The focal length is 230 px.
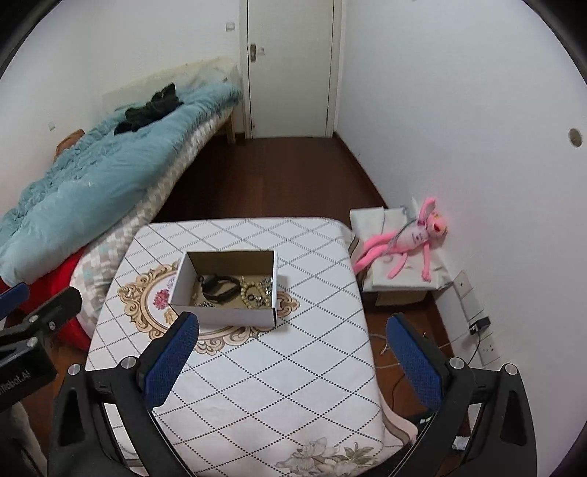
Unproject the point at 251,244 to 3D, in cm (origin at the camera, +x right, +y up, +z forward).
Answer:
(-9.1, 1.0, 50.7)

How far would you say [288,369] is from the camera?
1.065 ft

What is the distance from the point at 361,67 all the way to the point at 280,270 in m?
1.642

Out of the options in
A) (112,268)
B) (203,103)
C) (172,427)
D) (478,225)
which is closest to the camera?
(172,427)

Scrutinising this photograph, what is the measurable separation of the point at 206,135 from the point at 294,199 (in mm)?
679

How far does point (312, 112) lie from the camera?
1972 millimetres

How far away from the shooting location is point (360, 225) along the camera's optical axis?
0.929 m

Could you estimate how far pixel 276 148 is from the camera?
1957 millimetres

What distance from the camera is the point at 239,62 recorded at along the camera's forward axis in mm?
1480

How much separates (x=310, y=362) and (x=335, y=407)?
0.286 ft

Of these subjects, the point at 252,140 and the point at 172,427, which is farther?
the point at 252,140

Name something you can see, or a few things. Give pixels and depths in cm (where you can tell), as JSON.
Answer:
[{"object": "patterned table", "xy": [257, 367], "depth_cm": 32.5}, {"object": "pink plush toy", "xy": [407, 239], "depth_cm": 79.0}, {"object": "beaded bracelet", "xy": [245, 290]}, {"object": "white cardboard box", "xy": [224, 312], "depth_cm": 33.4}, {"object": "black bracelet", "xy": [219, 286]}, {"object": "blue quilt", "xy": [95, 184]}]

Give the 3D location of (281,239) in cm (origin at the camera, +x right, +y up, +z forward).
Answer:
(-2.2, 2.3, 52.1)

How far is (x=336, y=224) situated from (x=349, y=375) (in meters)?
0.361

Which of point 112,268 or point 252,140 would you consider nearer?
point 112,268

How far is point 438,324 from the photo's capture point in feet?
2.430

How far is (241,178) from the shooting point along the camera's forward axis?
61.13 inches

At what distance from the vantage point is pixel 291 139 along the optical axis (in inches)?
84.33
